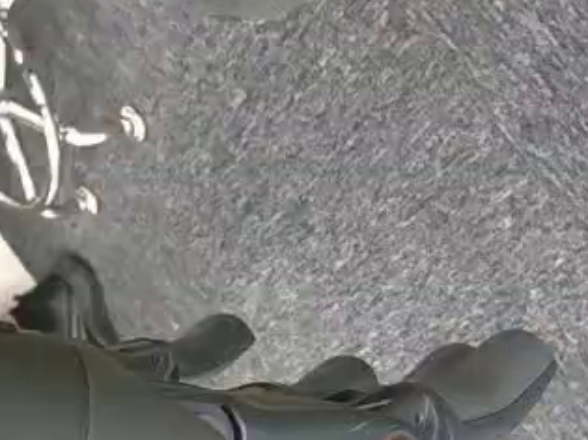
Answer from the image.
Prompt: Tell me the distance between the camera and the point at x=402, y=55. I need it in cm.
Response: 71.7 centimetres

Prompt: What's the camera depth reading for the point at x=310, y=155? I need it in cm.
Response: 84.2 centimetres

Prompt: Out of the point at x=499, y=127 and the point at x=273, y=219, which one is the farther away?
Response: the point at x=273, y=219

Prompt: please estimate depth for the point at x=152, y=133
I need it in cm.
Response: 99.8 centimetres

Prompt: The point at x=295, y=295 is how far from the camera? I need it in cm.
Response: 94.9 centimetres

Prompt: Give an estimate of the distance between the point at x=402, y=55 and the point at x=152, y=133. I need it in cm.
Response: 39.1 centimetres

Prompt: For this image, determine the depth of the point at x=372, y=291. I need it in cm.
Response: 86.6 centimetres

